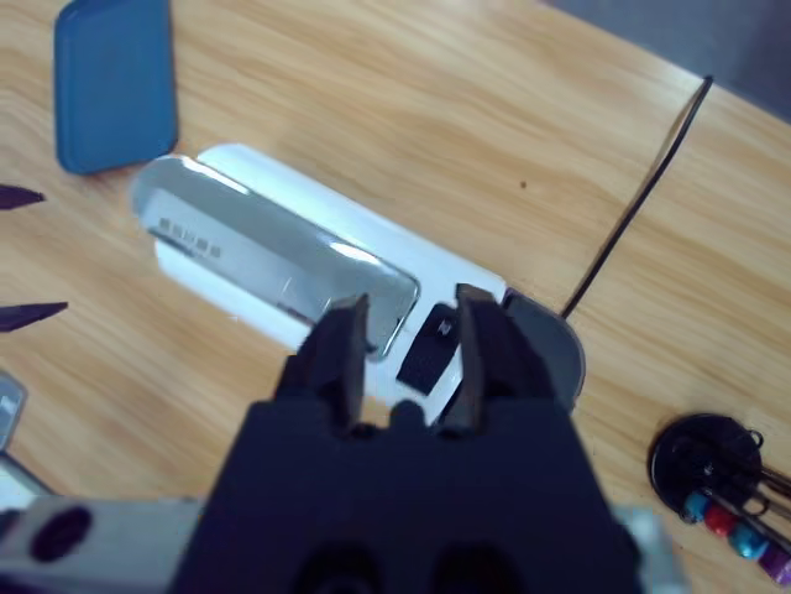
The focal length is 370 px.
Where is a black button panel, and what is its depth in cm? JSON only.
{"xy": [430, 349], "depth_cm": 18.6}
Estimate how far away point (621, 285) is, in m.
0.383
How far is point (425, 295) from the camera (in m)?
0.187
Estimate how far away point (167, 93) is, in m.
0.438
